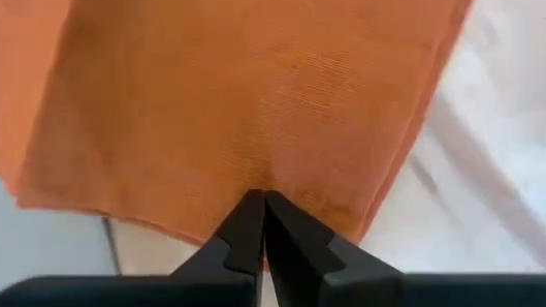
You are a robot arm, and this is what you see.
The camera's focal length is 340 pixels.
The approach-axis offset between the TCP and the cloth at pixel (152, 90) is 18 millimetres.
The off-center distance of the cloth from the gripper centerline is 37 millimetres to the left.
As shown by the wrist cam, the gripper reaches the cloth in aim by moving up.
